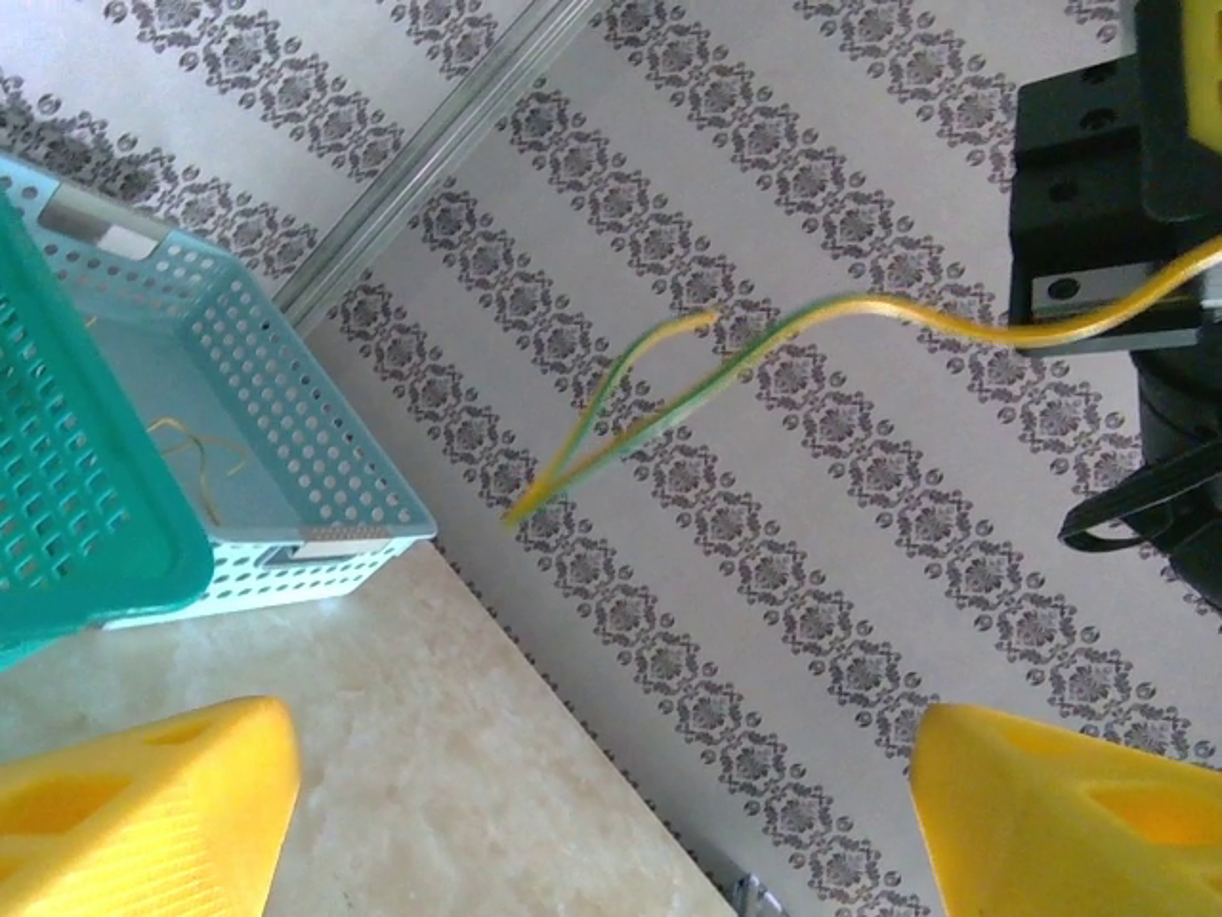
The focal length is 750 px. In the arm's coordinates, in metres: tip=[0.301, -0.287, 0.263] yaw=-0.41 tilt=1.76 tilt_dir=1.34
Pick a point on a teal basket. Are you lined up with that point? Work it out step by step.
Teal basket: pixel (104, 543)
Going straight down, the gripper lands: below the picture
Offset right in the picture ~ -0.113 m
Offset up in the picture ~ 0.189 m
Picture right, in the arm's axes = (cos(yaw), sin(yaw)) = (cos(-0.41), sin(-0.41)) = (0.917, -0.399)
Picture up, in the arm's axes = (-sin(yaw), cos(yaw)) = (0.399, 0.917)
Move = offset right * picture right + offset up * picture up = -0.113 * (0.917, -0.399) + 0.189 * (0.399, 0.917) = (-0.028, 0.218) m
New position = tip + move = (0.301, -0.287) + (-0.028, 0.218) = (0.273, -0.069) m
Length of the move = sqrt((-0.028)**2 + 0.218**2) = 0.220 m
Lined up (within 0.02 m)? 0.220 >= 0.02, so no
